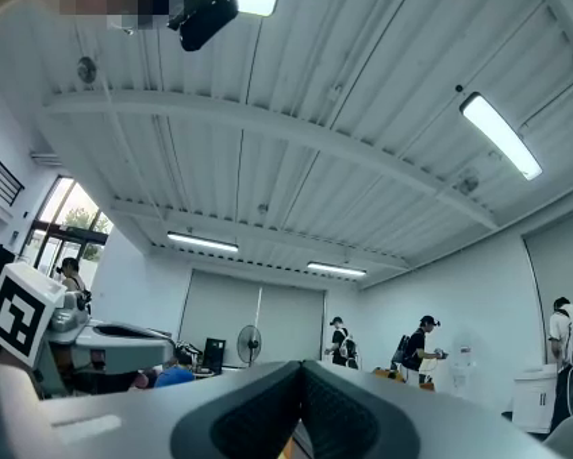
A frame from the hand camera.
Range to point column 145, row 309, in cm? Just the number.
387.3

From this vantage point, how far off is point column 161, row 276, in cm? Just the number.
427.8

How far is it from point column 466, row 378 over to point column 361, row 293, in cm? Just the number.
335.2

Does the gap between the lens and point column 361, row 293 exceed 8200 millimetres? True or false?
false

